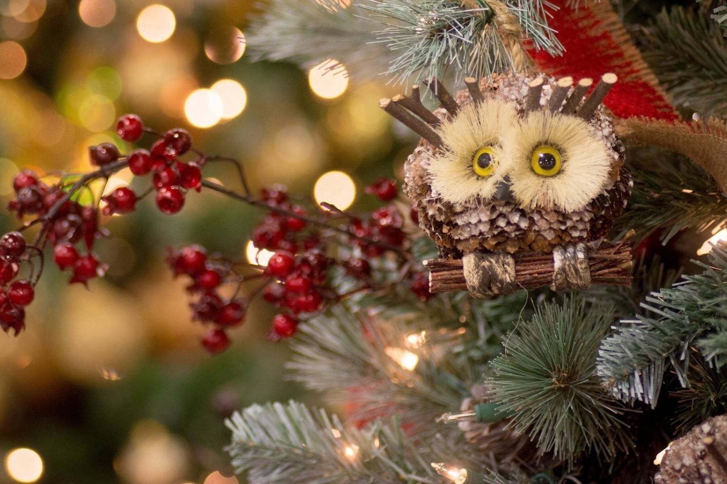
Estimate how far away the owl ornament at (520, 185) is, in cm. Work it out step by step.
Opposite edges: (404, 185), (631, 185)
Actual size: about 9.2 cm
Apparent size = 631 - 404 = 227 px
Focal length: about 2210 px
Depth = focal length * actual size / apparent size = 2210 * 9.2 / 227 = 89.6 cm
